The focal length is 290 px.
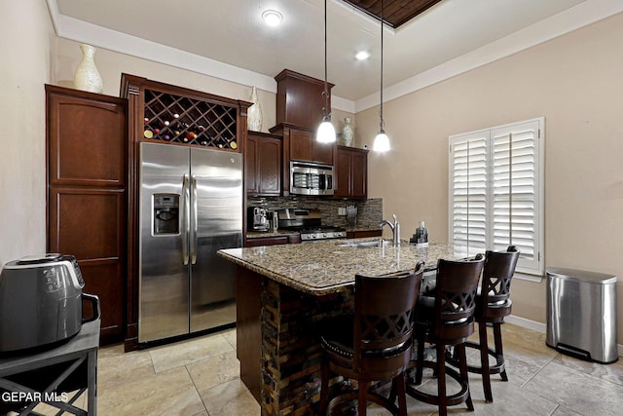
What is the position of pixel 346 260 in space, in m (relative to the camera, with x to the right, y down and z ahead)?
(0.22, 0.33, 1.85)

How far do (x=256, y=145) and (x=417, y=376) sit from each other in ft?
10.1

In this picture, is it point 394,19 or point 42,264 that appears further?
point 394,19

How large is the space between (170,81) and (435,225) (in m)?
3.84

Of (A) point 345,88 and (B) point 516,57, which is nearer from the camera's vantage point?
(B) point 516,57

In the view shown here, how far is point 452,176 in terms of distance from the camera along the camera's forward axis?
3.75 metres

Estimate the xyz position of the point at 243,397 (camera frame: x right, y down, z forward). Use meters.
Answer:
(-0.46, 1.28, 1.95)

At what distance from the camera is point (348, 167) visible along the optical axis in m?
4.82

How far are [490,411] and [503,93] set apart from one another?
3.15m

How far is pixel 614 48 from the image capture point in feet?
8.39

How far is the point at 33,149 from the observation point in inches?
79.6

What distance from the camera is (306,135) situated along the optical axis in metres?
4.25

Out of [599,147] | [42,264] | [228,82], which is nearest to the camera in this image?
[42,264]

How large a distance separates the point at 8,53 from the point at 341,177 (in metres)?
3.83

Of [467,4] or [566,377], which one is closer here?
[566,377]

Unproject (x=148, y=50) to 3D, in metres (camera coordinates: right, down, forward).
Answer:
(-1.87, -1.81, 3.33)

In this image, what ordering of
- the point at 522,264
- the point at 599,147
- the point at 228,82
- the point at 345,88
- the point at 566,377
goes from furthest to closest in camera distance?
the point at 345,88, the point at 228,82, the point at 522,264, the point at 599,147, the point at 566,377

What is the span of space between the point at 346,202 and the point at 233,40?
3007mm

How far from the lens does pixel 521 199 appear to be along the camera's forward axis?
311 centimetres

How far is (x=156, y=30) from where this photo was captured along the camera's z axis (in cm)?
312

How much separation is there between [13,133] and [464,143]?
408 cm

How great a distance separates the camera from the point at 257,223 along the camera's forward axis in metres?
3.86

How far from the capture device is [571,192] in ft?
9.15
